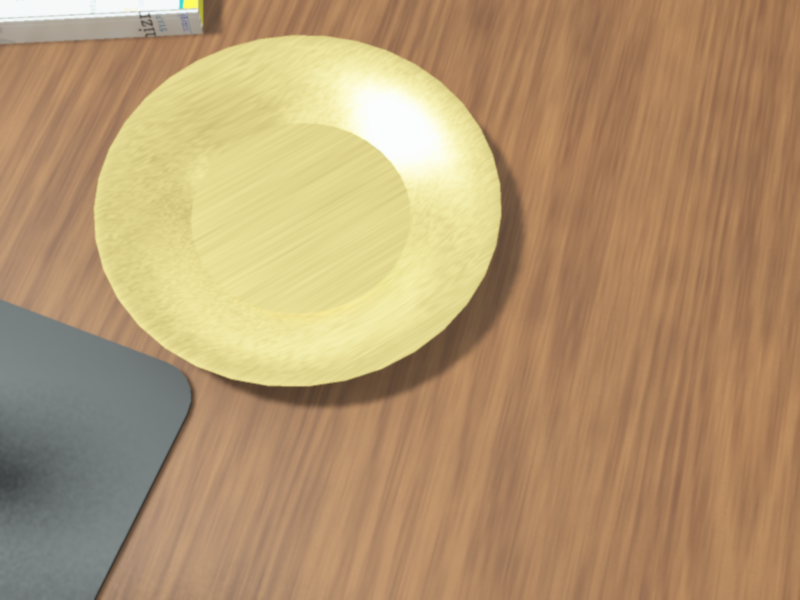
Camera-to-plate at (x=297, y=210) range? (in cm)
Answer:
37.8
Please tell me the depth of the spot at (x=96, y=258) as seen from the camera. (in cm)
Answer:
37.3
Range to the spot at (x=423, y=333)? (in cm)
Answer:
34.5
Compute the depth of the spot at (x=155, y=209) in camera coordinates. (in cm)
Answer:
37.0
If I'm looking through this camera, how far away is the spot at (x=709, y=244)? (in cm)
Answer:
38.0
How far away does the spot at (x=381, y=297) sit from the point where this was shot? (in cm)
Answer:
36.0
